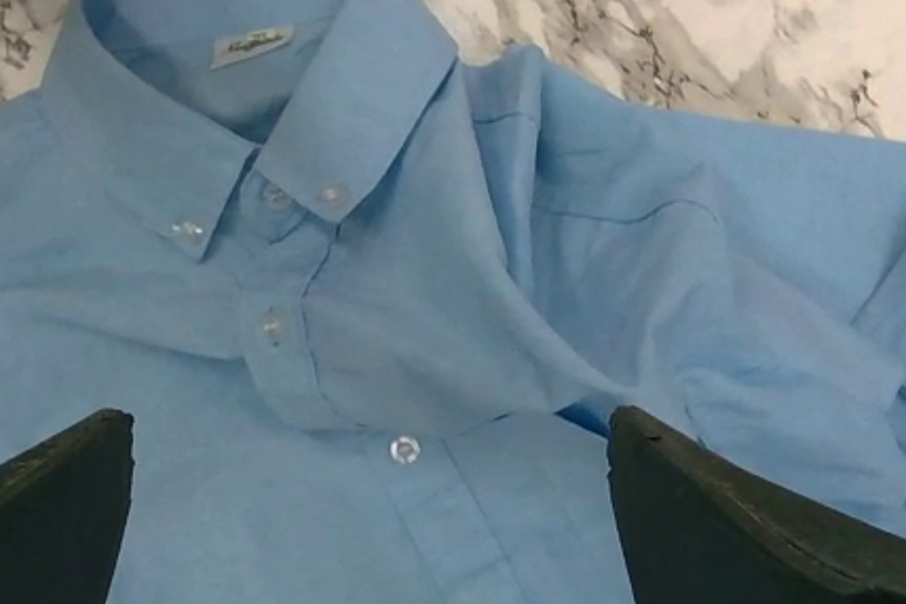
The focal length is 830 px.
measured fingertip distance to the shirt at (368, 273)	140 millimetres.
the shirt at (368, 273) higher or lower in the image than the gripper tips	Higher.
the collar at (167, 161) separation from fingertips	189 millimetres.
